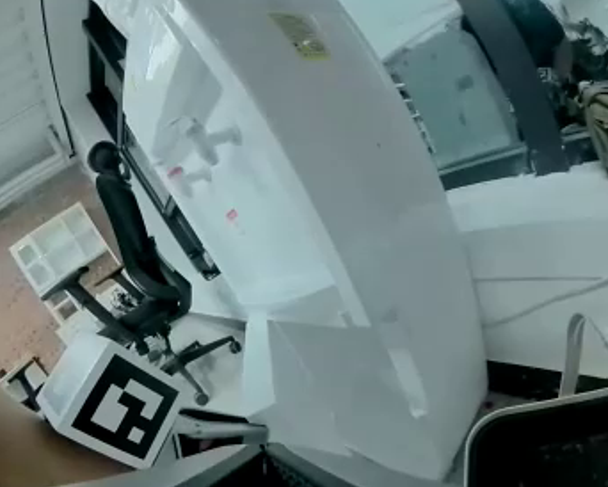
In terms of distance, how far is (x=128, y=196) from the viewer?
111.8 cm

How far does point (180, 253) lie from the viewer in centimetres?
247.4

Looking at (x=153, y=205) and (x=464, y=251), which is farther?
(x=153, y=205)

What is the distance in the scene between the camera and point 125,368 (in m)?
0.127

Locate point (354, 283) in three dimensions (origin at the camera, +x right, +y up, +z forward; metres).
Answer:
(0.050, -0.038, 0.260)

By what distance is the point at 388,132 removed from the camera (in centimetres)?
34.4

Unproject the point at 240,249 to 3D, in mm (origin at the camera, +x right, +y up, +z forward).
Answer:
(-104, -8, 438)

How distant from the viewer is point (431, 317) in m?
0.345

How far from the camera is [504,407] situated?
435mm

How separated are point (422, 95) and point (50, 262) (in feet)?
12.044

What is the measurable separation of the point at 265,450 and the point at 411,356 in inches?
10.90

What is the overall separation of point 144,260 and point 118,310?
38.5cm

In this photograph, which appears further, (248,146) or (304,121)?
(248,146)

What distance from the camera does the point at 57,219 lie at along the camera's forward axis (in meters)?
2.506

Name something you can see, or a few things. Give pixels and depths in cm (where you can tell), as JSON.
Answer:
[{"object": "open door", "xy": [356, 379]}, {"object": "dispenser", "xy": [301, 166], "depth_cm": 24.5}]

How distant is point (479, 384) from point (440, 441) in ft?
0.570

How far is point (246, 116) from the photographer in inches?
9.34

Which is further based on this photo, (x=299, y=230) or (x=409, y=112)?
(x=409, y=112)
